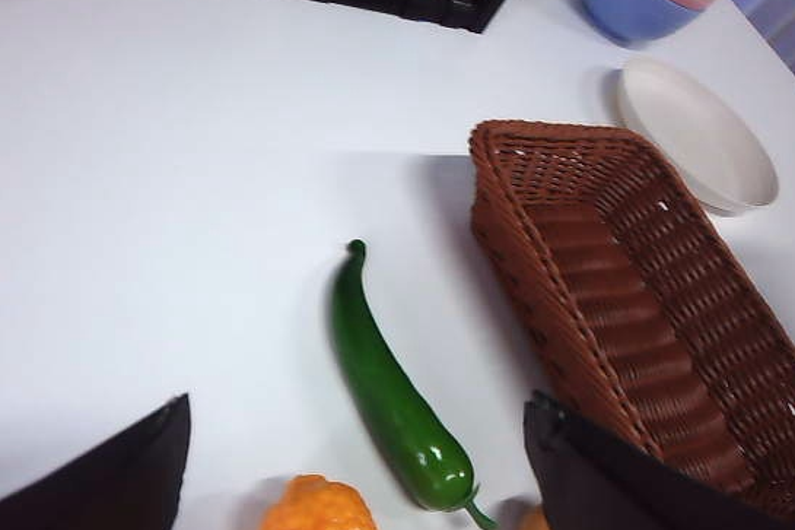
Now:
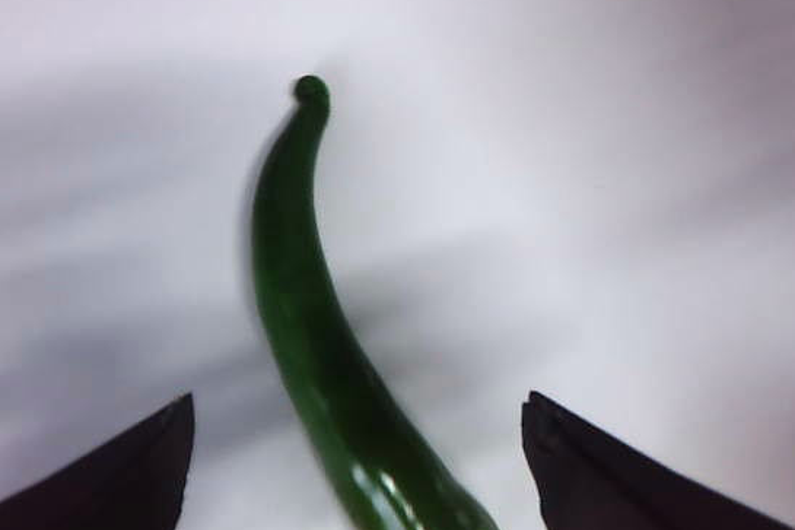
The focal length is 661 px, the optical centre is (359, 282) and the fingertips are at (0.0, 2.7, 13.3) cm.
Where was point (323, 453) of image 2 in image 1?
[369, 423]
